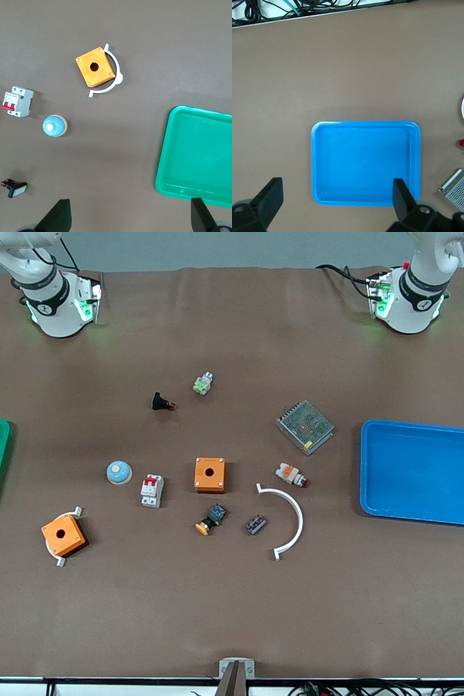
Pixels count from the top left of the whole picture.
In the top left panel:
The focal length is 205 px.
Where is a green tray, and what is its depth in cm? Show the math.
Location: (220, 156)
Edge pixels: (212, 204), (230, 115)
Size in pixels = √((230 - 212)² + (204 - 115)²) = 91 px
Real size ≈ 26.2 cm
Depth = focal length · real size / size in pixels = 205 · 26.2 / 91 = 59.0 cm
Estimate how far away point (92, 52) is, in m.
0.51
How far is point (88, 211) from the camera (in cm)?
63.0
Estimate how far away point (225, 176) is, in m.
0.60
